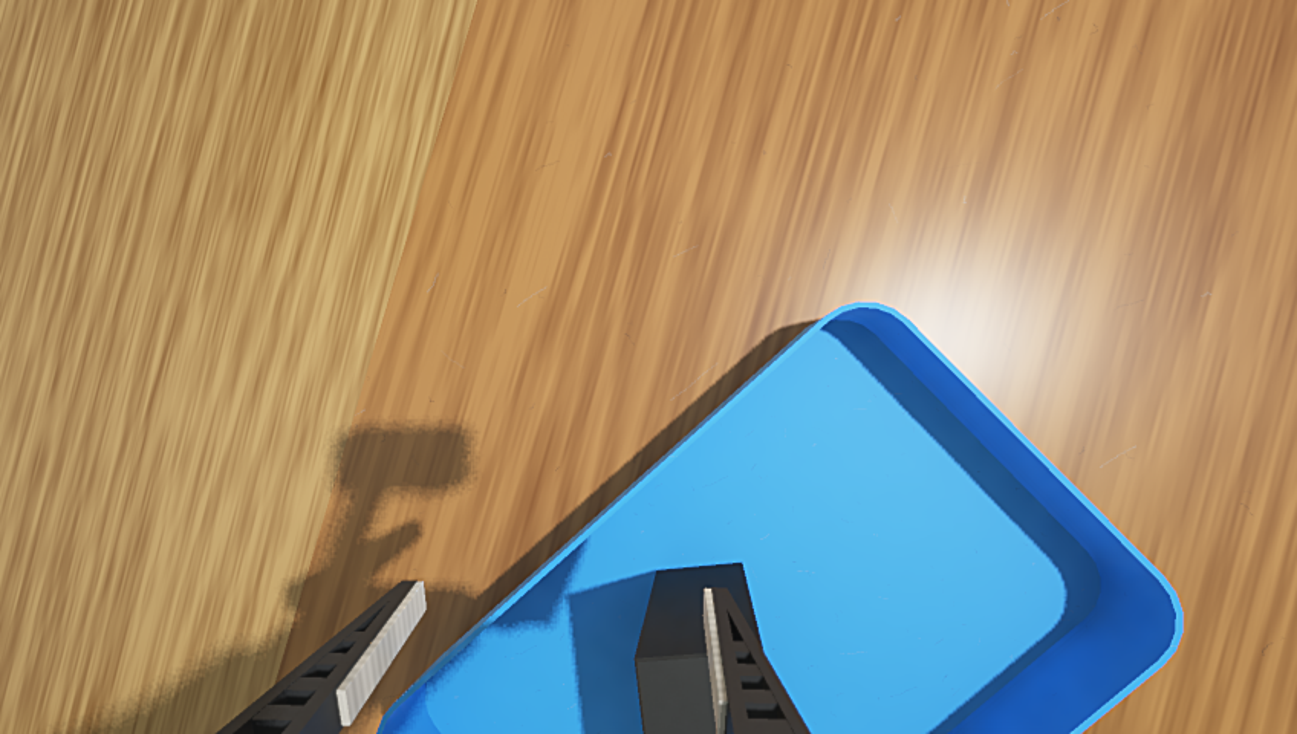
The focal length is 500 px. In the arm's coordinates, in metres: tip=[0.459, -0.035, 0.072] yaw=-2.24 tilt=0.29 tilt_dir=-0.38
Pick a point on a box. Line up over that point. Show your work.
Box: at (682, 647)
Where the gripper would land: (630, 498)
Gap right in the picture ≈ 0.027 m
Gap up in the picture ≈ -0.030 m
Picture right, in the arm's axes = (cos(yaw), sin(yaw)) = (cos(-2.24), sin(-2.24)) = (-0.620, -0.784)
Picture up, in the arm's axes = (-sin(yaw), cos(yaw)) = (0.784, -0.620)
Move = gap right × picture right + gap up × picture up = 0.027 × (-0.620, -0.784) + (-0.030) × (0.784, -0.620) = (-0.040, -0.003) m
Target = tip + move = (0.459, -0.035) + (-0.040, -0.003) = (0.419, -0.038) m
Length of the move = √((-0.040)² + (-0.003)²) = 0.040 m
Lined up before moving (within 0.02 m)? 0.040 ≥ 0.02, so no
